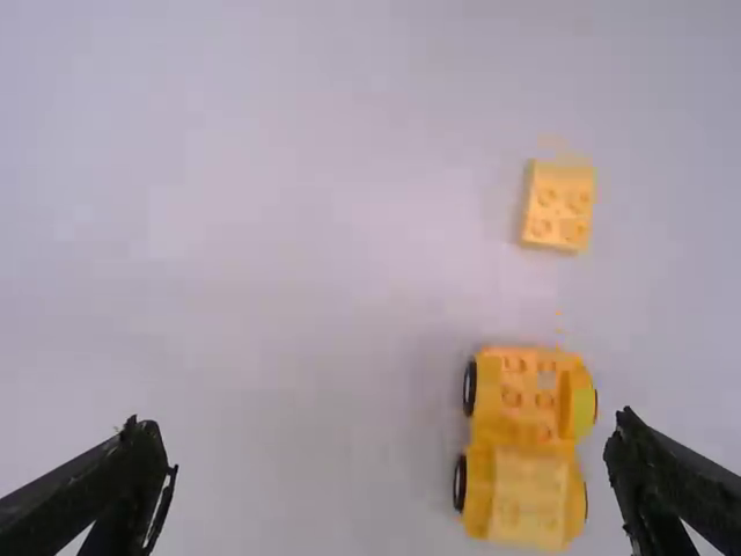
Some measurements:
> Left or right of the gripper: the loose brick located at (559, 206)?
right
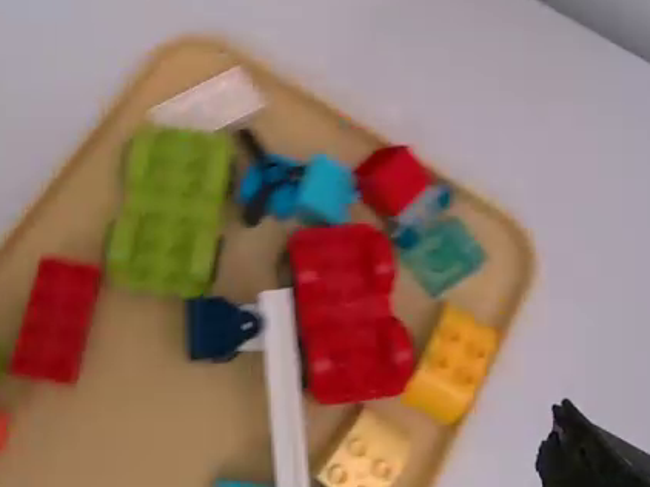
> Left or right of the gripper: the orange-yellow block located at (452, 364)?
right
